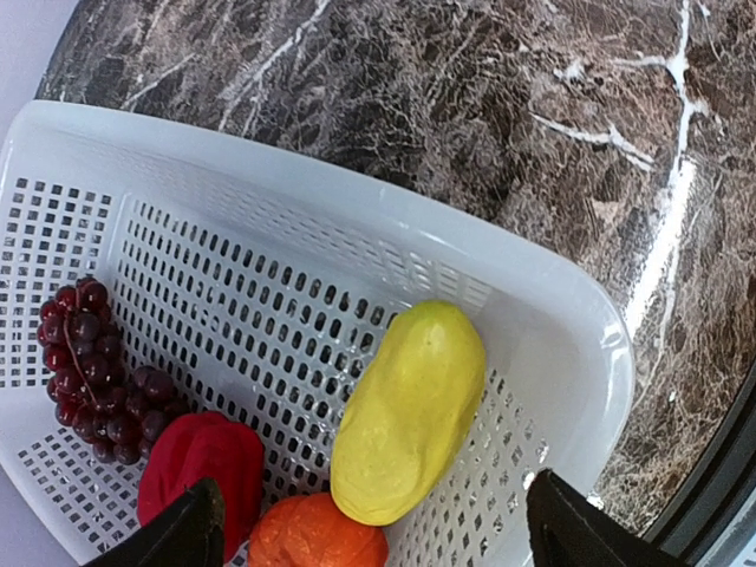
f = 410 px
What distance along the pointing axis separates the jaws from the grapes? Approximately 119 mm.
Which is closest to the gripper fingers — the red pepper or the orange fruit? The orange fruit.
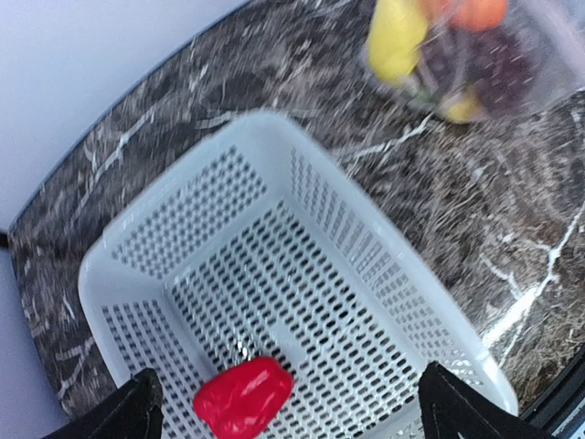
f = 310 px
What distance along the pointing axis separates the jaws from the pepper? Approximately 97 mm.
